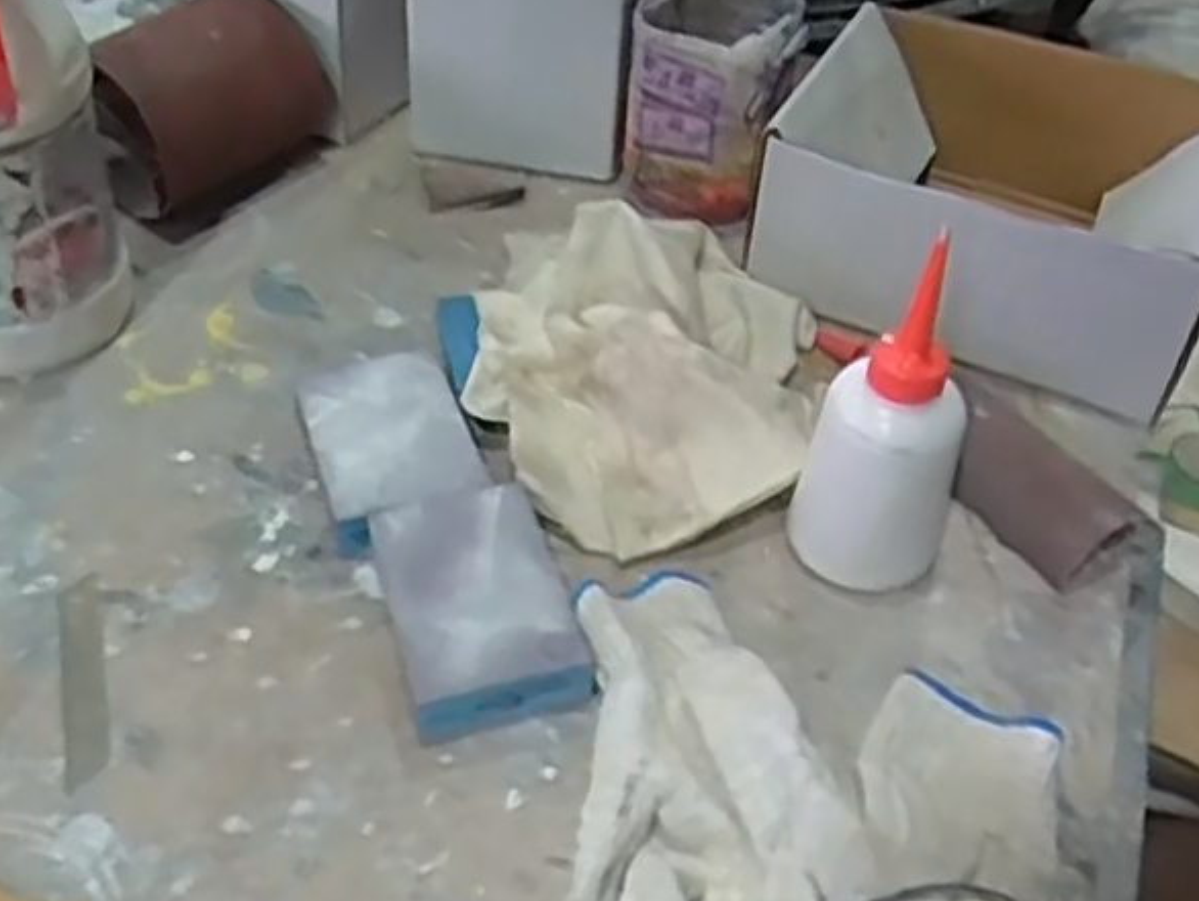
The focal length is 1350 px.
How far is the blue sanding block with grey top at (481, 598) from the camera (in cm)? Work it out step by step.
Opposite edges: (450, 490), (514, 720)
True size: about 9.8 cm
Size in the image = sqrt((514 - 450)^2 + (720 - 490)^2) = 239 px
Distance from the camera = focal length * true size / size in the image = 1350 * 9.8 / 239 = 55.4 cm
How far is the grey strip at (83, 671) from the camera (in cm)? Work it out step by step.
Opposite edges: (80, 578), (87, 783)
True size: about 8.2 cm
Size in the image = sqrt((87 - 80)^2 + (783 - 578)^2) = 205 px
Distance from the camera = focal length * true size / size in the image = 1350 * 8.2 / 205 = 54.0 cm
